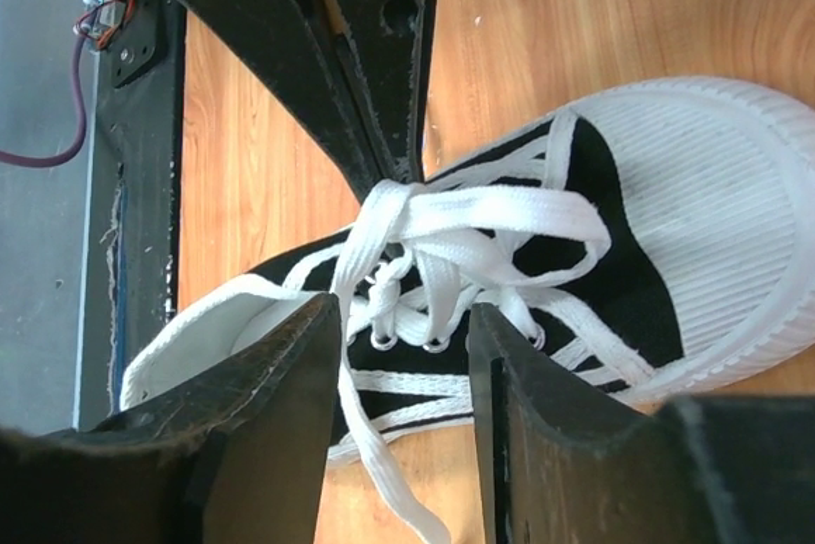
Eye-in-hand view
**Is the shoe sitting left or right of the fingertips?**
right

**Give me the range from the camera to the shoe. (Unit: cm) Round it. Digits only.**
15

